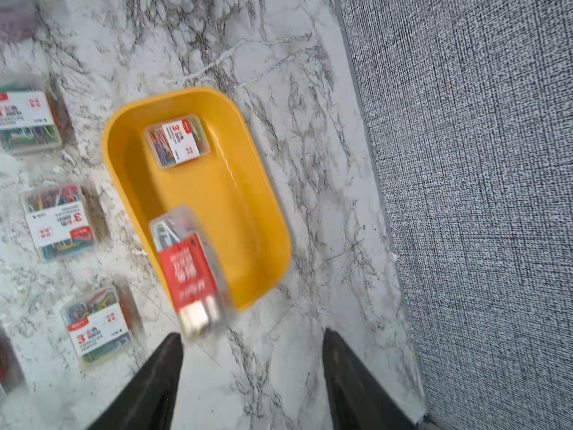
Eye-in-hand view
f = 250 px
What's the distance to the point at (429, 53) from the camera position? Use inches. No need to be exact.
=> Around 18 inches.
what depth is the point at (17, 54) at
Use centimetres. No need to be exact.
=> Its depth is about 22 centimetres.
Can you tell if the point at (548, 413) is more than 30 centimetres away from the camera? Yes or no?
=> Yes.
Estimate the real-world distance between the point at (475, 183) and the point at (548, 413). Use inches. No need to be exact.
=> About 15 inches, straight-line.
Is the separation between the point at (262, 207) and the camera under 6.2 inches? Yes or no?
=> No.
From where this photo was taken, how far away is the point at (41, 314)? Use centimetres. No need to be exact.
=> Estimated at 23 centimetres.
